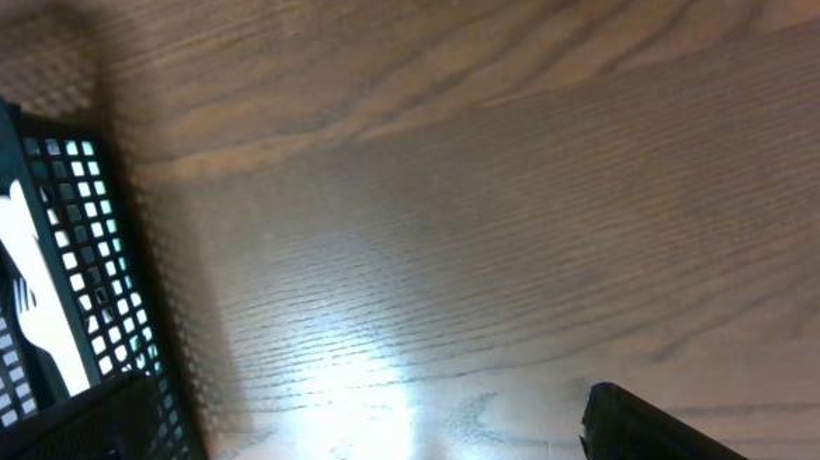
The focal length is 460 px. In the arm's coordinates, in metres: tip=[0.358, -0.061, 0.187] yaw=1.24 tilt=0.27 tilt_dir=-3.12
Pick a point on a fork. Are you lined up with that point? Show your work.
Fork: at (48, 333)
Where the gripper would land: (398, 247)
Error right in the picture ≈ -0.245 m
Error up in the picture ≈ -0.065 m
Picture right, in the arm's axes = (cos(yaw), sin(yaw)) = (cos(1.24), sin(1.24)) = (0.325, 0.946)
Picture up, in the arm's axes = (-sin(yaw), cos(yaw)) = (-0.946, 0.325)
Move = error right · picture right + error up · picture up = -0.245 · (0.325, 0.946) + (-0.065) · (-0.946, 0.325) = (-0.018, -0.253) m
New position = tip + move = (0.358, -0.061) + (-0.018, -0.253) = (0.340, -0.314) m
Distance to move = √((-0.018)² + (-0.253)²) = 0.254 m
Lined up (within 0.02 m)? 0.254 ≥ 0.02, so no
